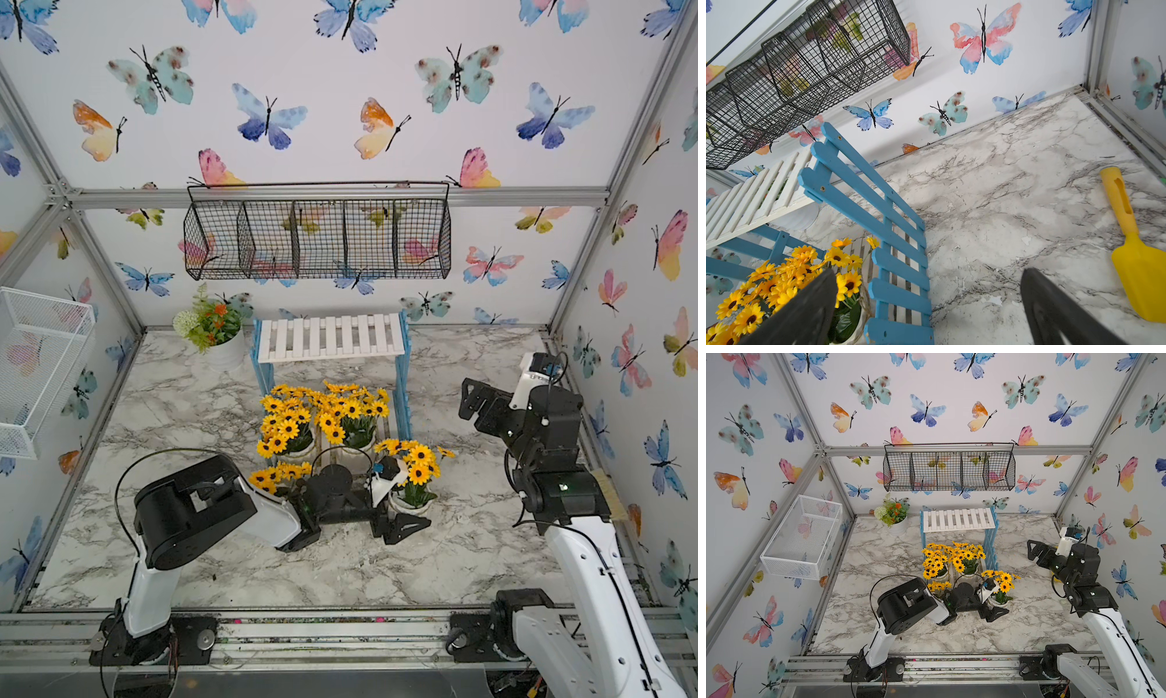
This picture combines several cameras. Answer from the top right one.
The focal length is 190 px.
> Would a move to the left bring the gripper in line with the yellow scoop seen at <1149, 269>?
No
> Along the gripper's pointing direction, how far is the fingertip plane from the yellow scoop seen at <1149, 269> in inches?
Close to 4.3 inches.
